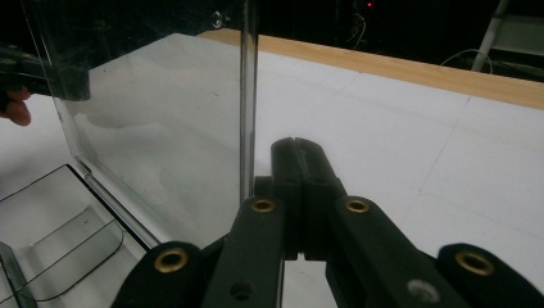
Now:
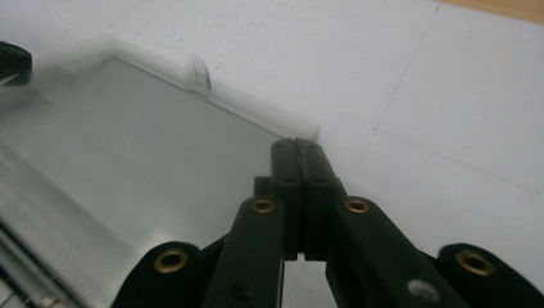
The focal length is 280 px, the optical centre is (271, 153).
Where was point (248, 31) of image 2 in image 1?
[311, 113]
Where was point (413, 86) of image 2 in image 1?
[451, 159]
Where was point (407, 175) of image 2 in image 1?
[450, 229]
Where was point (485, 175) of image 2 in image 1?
[524, 234]
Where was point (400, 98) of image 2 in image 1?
[440, 168]
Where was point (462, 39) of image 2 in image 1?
[492, 124]
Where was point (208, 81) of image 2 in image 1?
hidden
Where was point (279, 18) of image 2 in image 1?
[335, 104]
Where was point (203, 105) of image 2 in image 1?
hidden
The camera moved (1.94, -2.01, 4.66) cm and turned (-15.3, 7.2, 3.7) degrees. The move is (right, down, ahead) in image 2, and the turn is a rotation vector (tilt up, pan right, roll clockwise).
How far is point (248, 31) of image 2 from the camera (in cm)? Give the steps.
In image 1: (311, 113)
Lens distortion: small
Without the rotation = (311, 113) rotated by (15.3, -7.2, -3.7) degrees = (272, 31)
Disparity in x = 272 - 248 = 24 px
Pixels from centre = 272 - 271 = 1 px
Depth = (focal length * move right - pixels from centre * move ahead) / disparity = (280 * 1.94 - 1 * 4.66) / 24 = (543.2 - 4.66) / 24 = 538.54 / 24 = 22.4 cm
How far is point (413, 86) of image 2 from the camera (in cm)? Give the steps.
In image 1: (451, 159)
Lens distortion: small
Without the rotation = (451, 159) rotated by (15.3, -7.2, -3.7) degrees = (407, 75)
Disparity in y = 75 - 86 = -11 px
Pixels from centre = 75 - 153 = -78 px
Depth = (focal length * move down - pixels from centre * move ahead) / disparity = (280 * (-2.01) - (-78) * 4.66) / (-11) = (-562.8 - (-363.48)) / (-11) = -199.32 / (-11) = 18.1 cm
